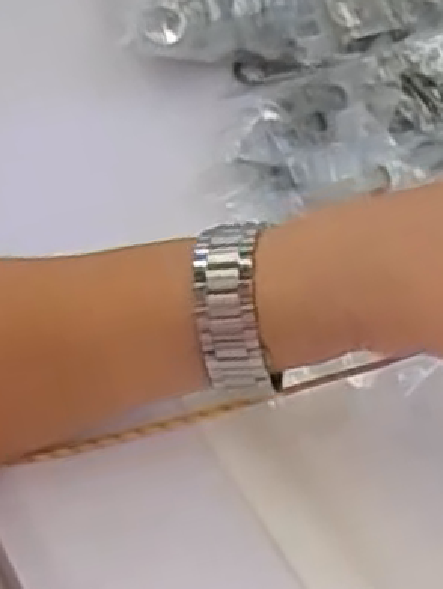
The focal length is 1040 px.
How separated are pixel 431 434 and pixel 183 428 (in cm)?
9.9

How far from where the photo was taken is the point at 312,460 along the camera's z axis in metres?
0.415

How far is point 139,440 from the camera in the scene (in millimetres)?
415

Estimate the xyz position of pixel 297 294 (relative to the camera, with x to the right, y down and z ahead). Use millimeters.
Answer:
(25, 0, 343)

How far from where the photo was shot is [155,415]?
40.9cm

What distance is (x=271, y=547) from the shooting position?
396mm

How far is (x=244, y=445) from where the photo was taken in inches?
16.32

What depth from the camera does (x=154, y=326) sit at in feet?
1.206

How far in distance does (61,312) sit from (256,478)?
0.102 meters

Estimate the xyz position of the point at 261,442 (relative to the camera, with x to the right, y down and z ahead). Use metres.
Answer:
(0.016, 0.058, 0.417)

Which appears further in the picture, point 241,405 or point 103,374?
point 241,405

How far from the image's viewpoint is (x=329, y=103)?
1.682 feet

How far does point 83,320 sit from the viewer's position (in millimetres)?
370

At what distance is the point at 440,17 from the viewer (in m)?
0.525

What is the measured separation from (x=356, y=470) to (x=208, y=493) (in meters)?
0.059

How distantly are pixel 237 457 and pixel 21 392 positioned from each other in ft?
0.293

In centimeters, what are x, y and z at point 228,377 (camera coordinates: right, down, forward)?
(0.3, 2.9, 36.8)

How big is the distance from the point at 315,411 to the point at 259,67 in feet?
0.677

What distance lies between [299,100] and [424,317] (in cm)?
19.9
